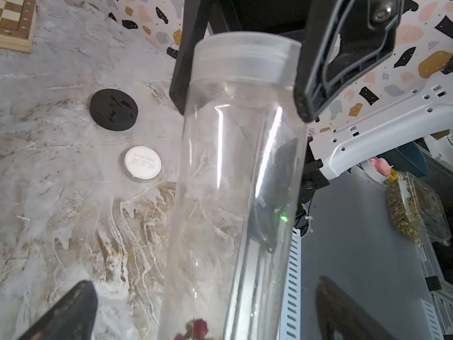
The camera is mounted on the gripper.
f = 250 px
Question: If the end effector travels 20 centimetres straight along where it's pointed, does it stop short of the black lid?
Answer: Yes.

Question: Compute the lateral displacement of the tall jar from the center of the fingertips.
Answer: Right by 1.3 centimetres.

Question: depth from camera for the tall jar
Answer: Roughly 9.5 centimetres.

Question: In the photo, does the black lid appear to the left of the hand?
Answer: Yes.

